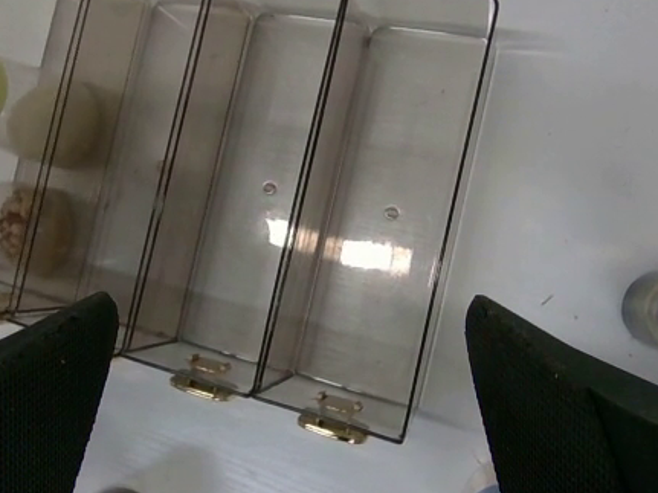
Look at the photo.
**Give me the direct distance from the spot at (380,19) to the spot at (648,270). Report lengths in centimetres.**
20.8 centimetres

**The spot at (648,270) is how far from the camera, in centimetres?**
32.4 centimetres

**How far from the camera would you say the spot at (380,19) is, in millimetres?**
358 millimetres

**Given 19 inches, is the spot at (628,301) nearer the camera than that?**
Yes

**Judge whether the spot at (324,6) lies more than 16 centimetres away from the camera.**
Yes

